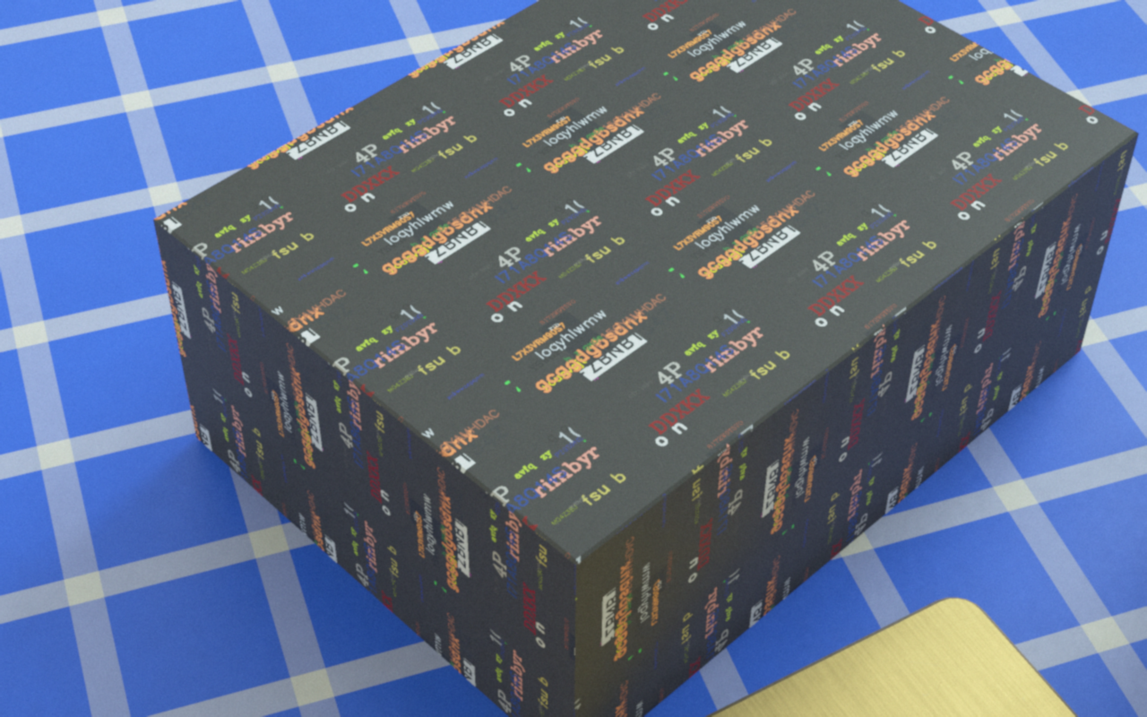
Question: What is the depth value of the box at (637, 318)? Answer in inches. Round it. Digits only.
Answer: 21

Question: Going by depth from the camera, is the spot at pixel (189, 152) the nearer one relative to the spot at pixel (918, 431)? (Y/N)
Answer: N.

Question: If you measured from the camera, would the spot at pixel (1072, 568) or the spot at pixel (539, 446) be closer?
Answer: spot at pixel (539, 446)

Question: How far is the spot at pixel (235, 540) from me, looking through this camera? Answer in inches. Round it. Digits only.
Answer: 23

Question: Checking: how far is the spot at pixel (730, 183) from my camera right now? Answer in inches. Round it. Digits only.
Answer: 22

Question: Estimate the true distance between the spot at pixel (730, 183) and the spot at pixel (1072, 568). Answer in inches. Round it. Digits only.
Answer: 6

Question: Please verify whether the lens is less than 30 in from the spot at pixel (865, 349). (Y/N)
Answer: Y.

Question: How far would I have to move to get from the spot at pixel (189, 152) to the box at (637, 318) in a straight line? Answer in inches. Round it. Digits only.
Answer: 10

